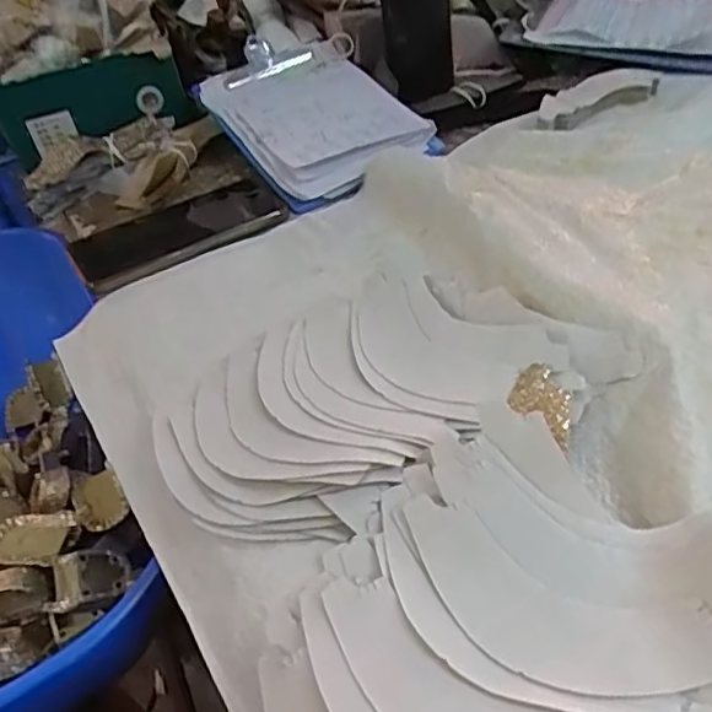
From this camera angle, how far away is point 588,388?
33.7 centimetres

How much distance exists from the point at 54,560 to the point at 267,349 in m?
0.245

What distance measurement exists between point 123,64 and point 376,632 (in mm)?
597

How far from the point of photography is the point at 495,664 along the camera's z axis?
247 mm

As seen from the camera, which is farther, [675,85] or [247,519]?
[675,85]

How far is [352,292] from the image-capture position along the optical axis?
0.416 metres

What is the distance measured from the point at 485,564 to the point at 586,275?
19.0 centimetres

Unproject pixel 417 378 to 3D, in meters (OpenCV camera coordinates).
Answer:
(0.032, 0.012, 0.352)

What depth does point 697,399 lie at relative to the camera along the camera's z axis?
0.314 metres

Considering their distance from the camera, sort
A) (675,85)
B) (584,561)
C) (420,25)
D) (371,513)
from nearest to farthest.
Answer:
(584,561), (371,513), (675,85), (420,25)

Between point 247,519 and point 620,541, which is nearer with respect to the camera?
point 620,541

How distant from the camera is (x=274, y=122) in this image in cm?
61.3

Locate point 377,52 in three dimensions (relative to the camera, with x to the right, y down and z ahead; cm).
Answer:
(2.2, -31.1, 70.1)

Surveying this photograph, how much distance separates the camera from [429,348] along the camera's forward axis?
0.363 meters

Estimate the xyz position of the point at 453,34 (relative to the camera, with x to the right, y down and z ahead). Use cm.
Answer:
(9.9, -32.6, 69.5)

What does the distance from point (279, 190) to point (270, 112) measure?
100 millimetres

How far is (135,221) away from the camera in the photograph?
1.911 ft

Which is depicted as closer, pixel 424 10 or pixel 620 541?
pixel 620 541

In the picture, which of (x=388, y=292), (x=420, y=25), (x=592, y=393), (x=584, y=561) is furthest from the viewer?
(x=420, y=25)

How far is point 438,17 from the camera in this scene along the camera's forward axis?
2.223ft

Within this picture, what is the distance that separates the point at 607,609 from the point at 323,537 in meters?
0.121

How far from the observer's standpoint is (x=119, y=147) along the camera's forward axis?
25.07 inches

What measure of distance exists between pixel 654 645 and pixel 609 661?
0.017 metres
